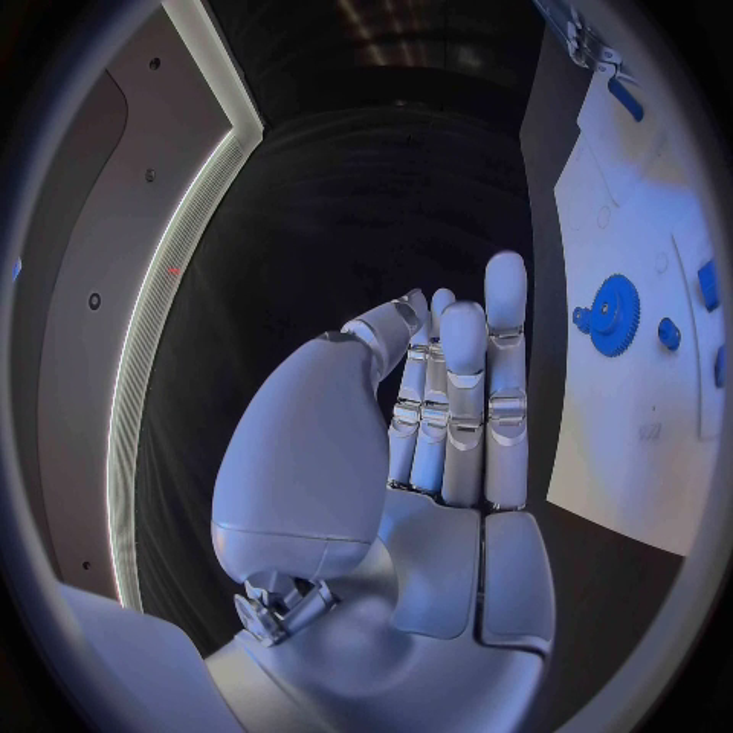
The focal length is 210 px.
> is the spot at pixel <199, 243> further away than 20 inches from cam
yes
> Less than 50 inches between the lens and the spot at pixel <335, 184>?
yes
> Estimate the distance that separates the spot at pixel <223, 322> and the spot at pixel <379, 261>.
~26.8 inches
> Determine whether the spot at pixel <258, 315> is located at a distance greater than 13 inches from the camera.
yes
